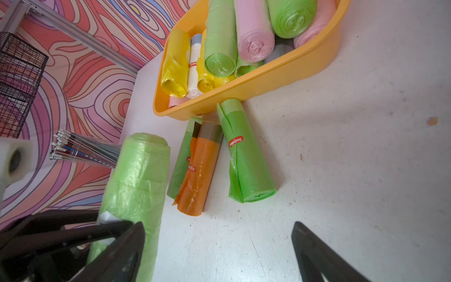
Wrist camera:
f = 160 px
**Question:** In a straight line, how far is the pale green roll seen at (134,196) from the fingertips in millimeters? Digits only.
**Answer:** 98

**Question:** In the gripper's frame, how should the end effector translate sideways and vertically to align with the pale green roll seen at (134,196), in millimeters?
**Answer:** left 81, then down 24

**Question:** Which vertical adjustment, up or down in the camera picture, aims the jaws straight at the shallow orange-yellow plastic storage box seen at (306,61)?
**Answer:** up

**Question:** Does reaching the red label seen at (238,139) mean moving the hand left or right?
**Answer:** right

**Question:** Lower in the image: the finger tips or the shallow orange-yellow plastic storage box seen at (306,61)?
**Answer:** the finger tips

